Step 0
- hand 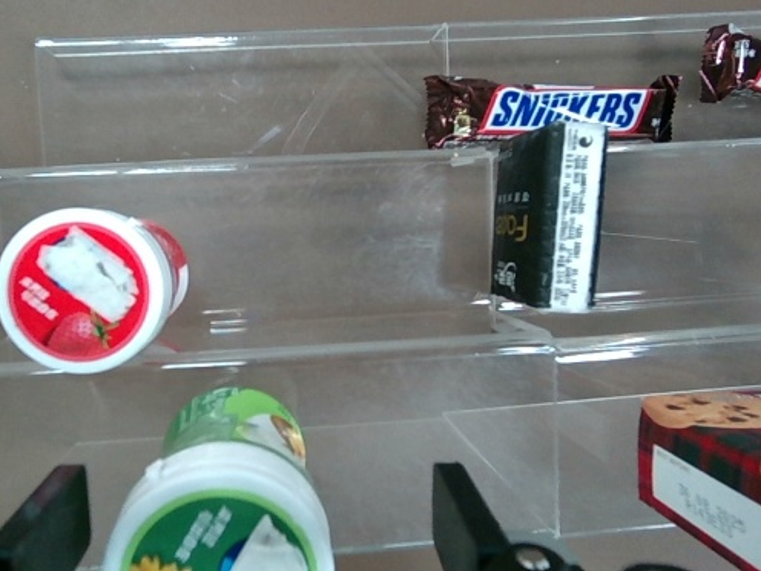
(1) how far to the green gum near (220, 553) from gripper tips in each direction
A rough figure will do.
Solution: Left 0 inches / down 0 inches / back 1 inch.
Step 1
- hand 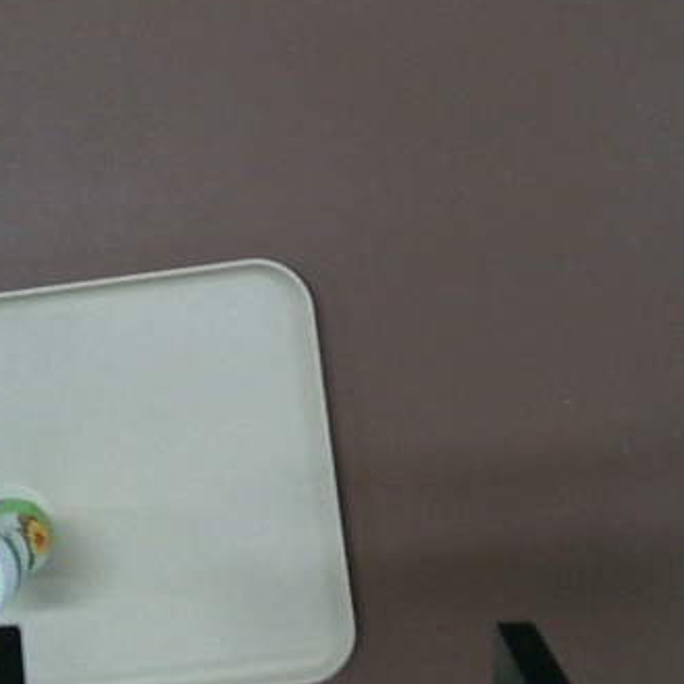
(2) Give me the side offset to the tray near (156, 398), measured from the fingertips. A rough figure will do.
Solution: Left 4 inches.
